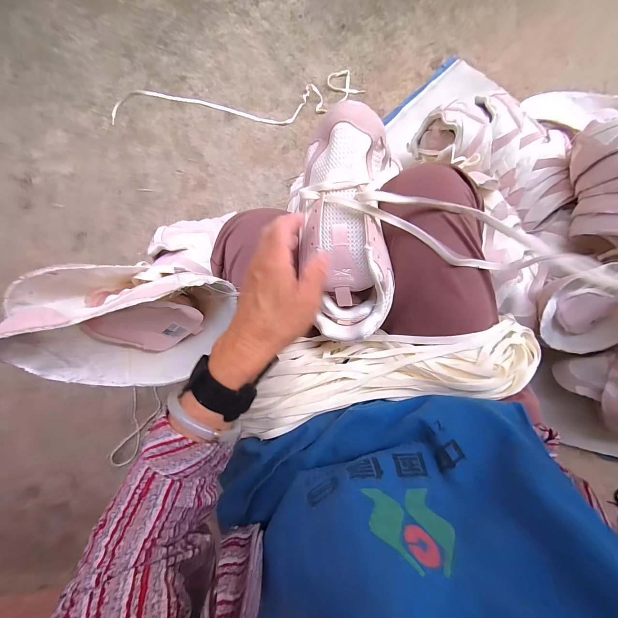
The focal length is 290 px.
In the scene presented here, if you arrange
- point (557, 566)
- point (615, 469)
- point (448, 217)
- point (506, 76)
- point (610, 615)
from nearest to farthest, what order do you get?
point (610, 615) < point (557, 566) < point (448, 217) < point (615, 469) < point (506, 76)

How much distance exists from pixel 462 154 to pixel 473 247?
410 millimetres

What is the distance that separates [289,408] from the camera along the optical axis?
0.337 meters

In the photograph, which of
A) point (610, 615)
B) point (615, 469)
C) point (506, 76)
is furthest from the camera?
point (506, 76)

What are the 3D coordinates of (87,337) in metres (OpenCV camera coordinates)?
(-0.232, 0.030, 0.307)

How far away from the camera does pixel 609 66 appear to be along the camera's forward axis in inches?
30.48

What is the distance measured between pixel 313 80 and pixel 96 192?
2.186 feet

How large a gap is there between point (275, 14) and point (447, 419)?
109.7cm

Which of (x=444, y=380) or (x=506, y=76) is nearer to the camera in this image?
(x=444, y=380)

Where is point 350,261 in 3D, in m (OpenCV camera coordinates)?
(0.043, -0.049, 0.307)

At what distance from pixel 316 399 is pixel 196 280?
189 millimetres

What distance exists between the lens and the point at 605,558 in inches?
6.84

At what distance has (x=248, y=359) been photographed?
0.747ft

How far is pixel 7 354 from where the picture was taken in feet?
0.831

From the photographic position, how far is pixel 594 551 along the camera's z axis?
17.8 centimetres

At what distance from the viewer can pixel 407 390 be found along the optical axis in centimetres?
33.0

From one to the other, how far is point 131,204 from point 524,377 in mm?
956

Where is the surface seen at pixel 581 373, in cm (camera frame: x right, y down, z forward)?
(57.1, 13.4, 61.5)

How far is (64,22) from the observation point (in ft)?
2.739

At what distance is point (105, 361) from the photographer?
1.088 feet

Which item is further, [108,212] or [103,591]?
[108,212]

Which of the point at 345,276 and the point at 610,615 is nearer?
the point at 610,615

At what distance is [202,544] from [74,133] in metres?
1.071
